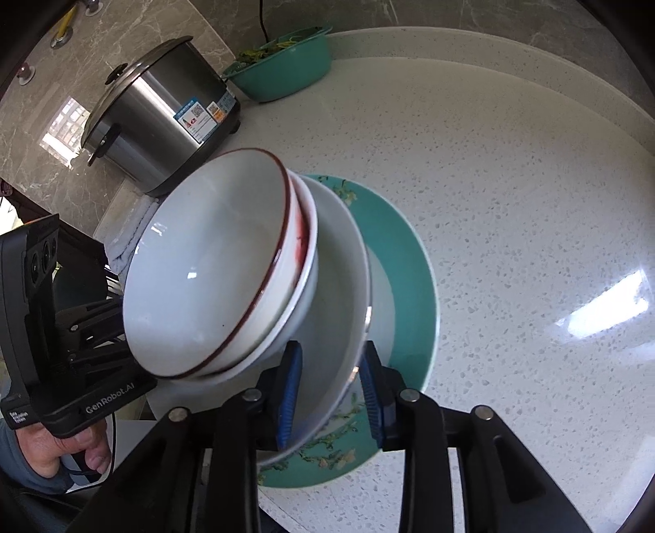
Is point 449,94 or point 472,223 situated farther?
point 449,94

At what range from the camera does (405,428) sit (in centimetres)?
6.7

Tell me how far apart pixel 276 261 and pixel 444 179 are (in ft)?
0.49

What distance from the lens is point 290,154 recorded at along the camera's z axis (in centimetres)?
25.1

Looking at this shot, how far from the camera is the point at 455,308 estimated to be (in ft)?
0.43

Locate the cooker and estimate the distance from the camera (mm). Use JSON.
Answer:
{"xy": [164, 123], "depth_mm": 239}

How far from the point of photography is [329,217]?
0.12m

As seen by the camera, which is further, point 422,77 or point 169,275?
point 422,77

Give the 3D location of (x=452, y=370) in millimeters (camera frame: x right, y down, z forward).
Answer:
(69, 49, 118)

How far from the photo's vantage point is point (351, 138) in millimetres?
226

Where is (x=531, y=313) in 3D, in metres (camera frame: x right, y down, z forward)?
(0.122, 0.020, 0.111)

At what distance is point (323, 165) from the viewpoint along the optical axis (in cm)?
22.2

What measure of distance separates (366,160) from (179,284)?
0.595ft

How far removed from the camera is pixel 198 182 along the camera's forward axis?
136 millimetres

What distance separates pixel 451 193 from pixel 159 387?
0.24 meters

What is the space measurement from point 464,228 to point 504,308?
0.06 m

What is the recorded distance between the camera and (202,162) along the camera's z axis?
0.32 meters
